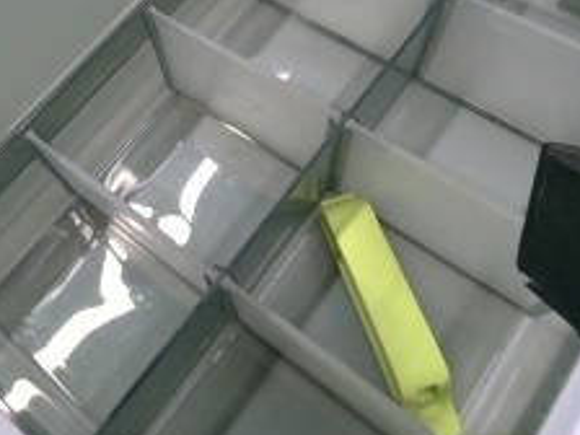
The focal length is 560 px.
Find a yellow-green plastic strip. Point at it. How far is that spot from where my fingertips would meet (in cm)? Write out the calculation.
Where the fingertips would meet: at (257, 170), depth: about 11.2 cm
Yellow-green plastic strip: at (387, 314), depth: about 14.2 cm
Ahead = object depth - fingertip depth = 14.2 - 11.2 = 3.0 cm
Right of the fingertips: about 3.6 cm
Down from the fingertips: about 3.7 cm
Distance = sqrt(ahead^2 + right^2 + down^2) = sqrt(3.0^2 + 3.6^2 + 3.7^2) = 6.0 cm
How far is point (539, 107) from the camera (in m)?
0.160
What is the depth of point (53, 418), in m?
0.154
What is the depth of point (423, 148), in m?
0.174
